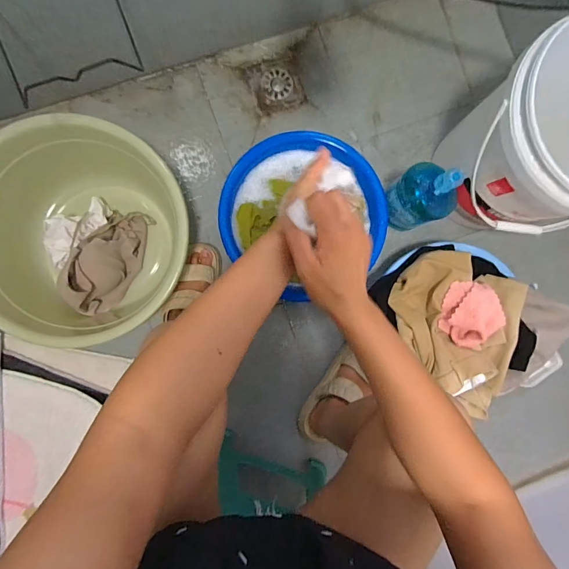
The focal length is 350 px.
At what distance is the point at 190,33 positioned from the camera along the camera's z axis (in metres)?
0.649

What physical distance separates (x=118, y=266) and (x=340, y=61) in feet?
2.196

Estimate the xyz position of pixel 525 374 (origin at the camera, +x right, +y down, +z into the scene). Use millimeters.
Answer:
(479, 178, 704)

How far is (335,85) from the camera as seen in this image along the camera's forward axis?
2.649ft

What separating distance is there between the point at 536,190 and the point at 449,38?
0.500 metres

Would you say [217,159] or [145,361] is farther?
[217,159]

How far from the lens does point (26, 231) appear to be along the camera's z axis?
67.8 centimetres

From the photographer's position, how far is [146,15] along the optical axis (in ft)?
1.922

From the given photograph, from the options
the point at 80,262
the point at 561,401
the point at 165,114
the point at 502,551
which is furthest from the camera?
the point at 561,401

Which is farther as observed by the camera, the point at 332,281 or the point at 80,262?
the point at 80,262

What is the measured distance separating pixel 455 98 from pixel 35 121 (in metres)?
0.853

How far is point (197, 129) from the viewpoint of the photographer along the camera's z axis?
783mm

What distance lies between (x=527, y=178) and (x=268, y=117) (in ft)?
1.743

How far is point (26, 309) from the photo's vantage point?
660mm

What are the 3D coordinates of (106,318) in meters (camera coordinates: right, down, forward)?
(-0.364, 0.069, 0.724)

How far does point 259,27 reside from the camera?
0.738m

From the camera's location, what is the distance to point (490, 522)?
0.283 metres

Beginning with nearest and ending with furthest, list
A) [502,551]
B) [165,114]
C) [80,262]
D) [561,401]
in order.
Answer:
[502,551] → [80,262] → [165,114] → [561,401]

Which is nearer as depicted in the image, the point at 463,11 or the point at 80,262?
the point at 80,262

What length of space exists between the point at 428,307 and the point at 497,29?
2.197 feet

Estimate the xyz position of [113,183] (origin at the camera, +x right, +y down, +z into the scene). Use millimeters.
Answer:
(-388, -230, 803)

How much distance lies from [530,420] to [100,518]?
0.984 m

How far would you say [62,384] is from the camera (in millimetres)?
718
